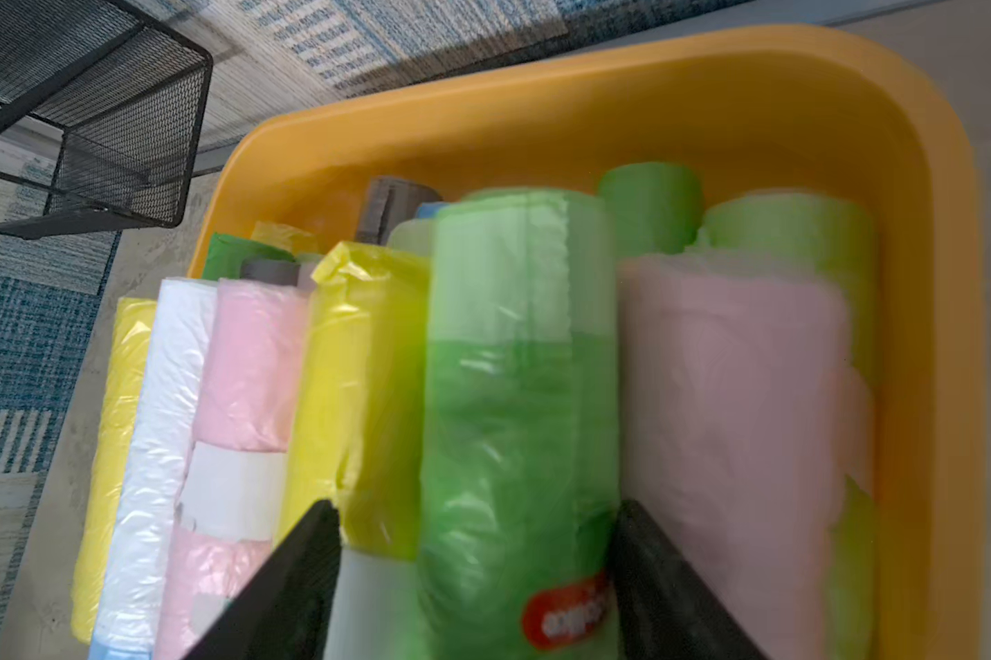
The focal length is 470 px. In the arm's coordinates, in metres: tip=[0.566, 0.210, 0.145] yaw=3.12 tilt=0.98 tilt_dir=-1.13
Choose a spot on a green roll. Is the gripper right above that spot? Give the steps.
Green roll: pixel (509, 396)
Where the gripper would land: (477, 536)
Gap right in the picture ≈ 0.011 m
Gap up in the picture ≈ 0.025 m
Picture right, in the arm's axes = (cos(yaw), sin(yaw)) = (cos(3.12), sin(3.12)) = (-1.000, 0.022)
Picture up, in the arm's axes = (-sin(yaw), cos(yaw)) = (-0.022, -1.000)
Move = gap right × picture right + gap up × picture up = 0.011 × (-1.000, 0.022) + 0.025 × (-0.022, -1.000) = (-0.012, -0.025) m
Goal = tip + move = (0.566, 0.210) + (-0.012, -0.025) = (0.554, 0.185) m
Distance to move = √((-0.012)² + (-0.025)²) = 0.028 m
Lined up (within 0.02 m)? 0.028 ≥ 0.02, so no
